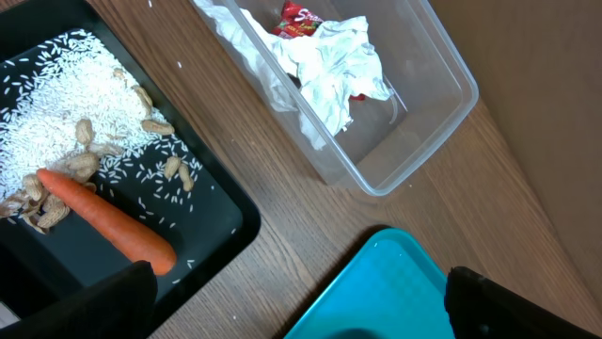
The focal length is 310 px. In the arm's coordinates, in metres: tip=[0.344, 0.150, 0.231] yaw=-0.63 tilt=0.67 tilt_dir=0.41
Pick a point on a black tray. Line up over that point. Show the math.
Black tray: at (53, 264)
Going straight down, the gripper lands at: (214, 226)
Offset right in the picture ~ -0.135 m
Offset up in the picture ~ -0.030 m
Picture right, in the arm's axes = (cos(yaw), sin(yaw)) = (cos(-0.63), sin(-0.63)) = (0.808, -0.589)
Picture up, in the arm's axes = (-sin(yaw), cos(yaw)) = (0.589, 0.808)
Move = offset right * picture right + offset up * picture up = -0.135 * (0.808, -0.589) + (-0.030) * (0.589, 0.808) = (-0.127, 0.055) m
New position = tip + move = (0.344, 0.150) + (-0.127, 0.055) = (0.217, 0.205) m
Distance to move = sqrt((-0.127)**2 + 0.055**2) = 0.138 m
Lined up before the move (within 0.02 m)? 0.138 >= 0.02, so no
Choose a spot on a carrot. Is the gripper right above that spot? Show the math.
Carrot: at (133, 238)
Going straight down, the gripper lands at: (214, 226)
Offset right in the picture ~ -0.071 m
Offset up in the picture ~ -0.007 m
Picture right, in the arm's axes = (cos(yaw), sin(yaw)) = (cos(-0.63), sin(-0.63)) = (0.808, -0.589)
Picture up, in the arm's axes = (-sin(yaw), cos(yaw)) = (0.589, 0.808)
Move = offset right * picture right + offset up * picture up = -0.071 * (0.808, -0.589) + (-0.007) * (0.589, 0.808) = (-0.061, 0.036) m
New position = tip + move = (0.344, 0.150) + (-0.061, 0.036) = (0.283, 0.186) m
Distance to move = sqrt((-0.061)**2 + 0.036**2) = 0.071 m
Lined up (within 0.02 m)? 0.071 >= 0.02, so no
